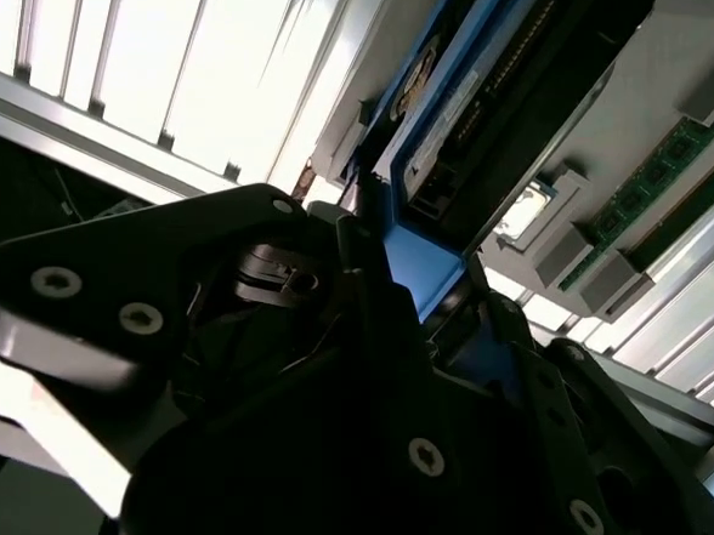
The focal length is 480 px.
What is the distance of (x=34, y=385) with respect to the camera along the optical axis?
64mm

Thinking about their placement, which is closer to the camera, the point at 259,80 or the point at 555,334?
the point at 259,80

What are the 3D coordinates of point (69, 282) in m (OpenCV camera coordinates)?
(-0.041, 0.002, 0.068)

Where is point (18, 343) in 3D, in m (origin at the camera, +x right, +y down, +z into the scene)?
(-0.044, 0.010, 0.062)

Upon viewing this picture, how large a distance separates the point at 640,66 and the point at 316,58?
0.16m

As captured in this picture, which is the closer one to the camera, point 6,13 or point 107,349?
point 107,349

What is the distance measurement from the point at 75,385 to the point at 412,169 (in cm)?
9.6

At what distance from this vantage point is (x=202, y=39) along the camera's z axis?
238 mm

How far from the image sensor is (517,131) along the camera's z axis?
110 mm

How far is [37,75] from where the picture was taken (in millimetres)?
249

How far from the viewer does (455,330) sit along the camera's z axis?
0.418 feet

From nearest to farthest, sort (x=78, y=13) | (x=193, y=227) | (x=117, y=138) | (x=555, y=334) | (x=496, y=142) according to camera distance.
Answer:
(x=193, y=227), (x=496, y=142), (x=78, y=13), (x=117, y=138), (x=555, y=334)

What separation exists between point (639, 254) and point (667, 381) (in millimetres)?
126

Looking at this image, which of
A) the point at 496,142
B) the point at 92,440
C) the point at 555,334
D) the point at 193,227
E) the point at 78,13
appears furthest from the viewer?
the point at 555,334

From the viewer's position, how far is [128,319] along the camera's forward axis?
0.221 feet

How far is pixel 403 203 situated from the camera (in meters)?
0.13

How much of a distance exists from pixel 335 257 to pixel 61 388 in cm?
6.1

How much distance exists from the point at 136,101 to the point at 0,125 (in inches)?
3.14

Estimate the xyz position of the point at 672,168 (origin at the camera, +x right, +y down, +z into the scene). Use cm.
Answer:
(15.6, -4.9, 23.4)

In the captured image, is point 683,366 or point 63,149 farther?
point 683,366

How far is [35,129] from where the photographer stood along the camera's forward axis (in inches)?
10.41

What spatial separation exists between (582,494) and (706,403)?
14.44 inches

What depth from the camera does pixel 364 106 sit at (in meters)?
0.24
